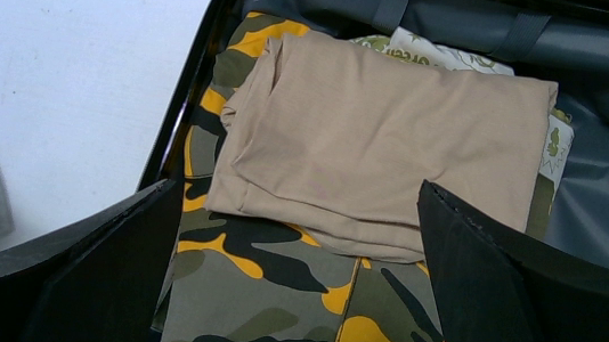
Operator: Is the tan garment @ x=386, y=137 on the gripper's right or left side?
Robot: right
